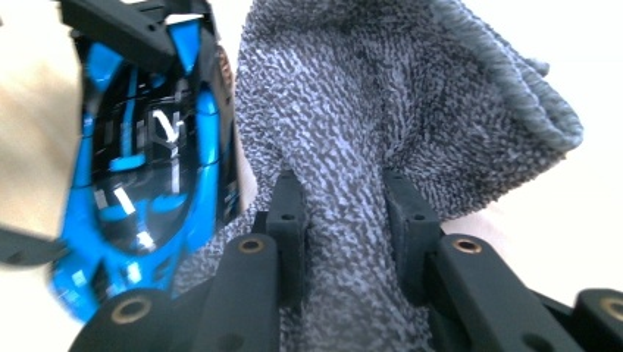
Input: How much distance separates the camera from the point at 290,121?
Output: 9.2 centimeters
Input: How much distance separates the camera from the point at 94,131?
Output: 13.3 centimeters
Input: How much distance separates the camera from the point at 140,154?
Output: 12.0 centimeters
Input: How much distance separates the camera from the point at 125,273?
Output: 11.1 centimeters
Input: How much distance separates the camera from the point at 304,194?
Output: 8.8 centimeters
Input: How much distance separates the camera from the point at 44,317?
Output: 13.1 centimeters
